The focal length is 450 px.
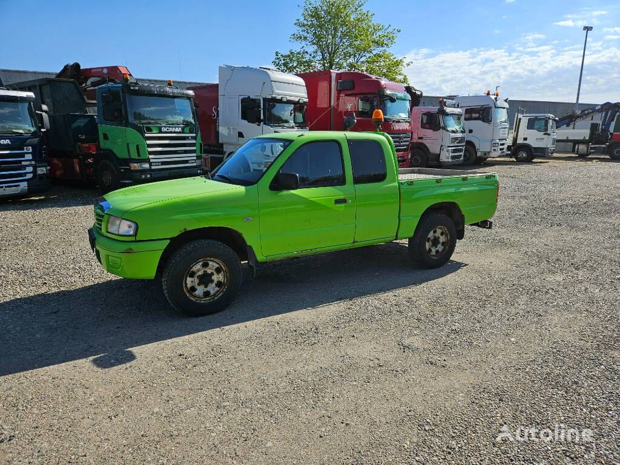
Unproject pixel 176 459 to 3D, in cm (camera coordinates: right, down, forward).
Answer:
(-81, 137, 274)

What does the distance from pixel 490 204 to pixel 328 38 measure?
26706 millimetres

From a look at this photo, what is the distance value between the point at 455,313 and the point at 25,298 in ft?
16.1

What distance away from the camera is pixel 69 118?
13039 millimetres

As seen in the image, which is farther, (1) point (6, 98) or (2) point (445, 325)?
(1) point (6, 98)

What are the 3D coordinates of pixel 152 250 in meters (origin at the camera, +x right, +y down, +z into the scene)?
(-1.55, 0.18, 4.48)

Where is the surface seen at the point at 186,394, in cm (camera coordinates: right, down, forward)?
(-93, 122, 341)

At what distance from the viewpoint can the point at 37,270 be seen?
6.27 meters

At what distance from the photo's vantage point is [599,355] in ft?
13.4

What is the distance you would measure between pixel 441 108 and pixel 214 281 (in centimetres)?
1737

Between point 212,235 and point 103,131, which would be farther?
point 103,131

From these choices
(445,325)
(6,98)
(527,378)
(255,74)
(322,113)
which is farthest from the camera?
(322,113)

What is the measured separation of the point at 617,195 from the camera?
13.7 m

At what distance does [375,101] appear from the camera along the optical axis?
1591cm

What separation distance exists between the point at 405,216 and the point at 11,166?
9701mm

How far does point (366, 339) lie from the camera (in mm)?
4316

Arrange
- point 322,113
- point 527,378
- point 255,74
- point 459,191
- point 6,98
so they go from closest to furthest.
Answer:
point 527,378 → point 459,191 → point 6,98 → point 255,74 → point 322,113

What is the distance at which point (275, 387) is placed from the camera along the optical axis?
351 centimetres

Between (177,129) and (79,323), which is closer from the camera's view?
(79,323)

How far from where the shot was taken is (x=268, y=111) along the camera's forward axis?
13.8m

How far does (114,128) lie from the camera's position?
1159cm

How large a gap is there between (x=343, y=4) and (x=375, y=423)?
31743mm

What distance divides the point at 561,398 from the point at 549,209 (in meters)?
9.06
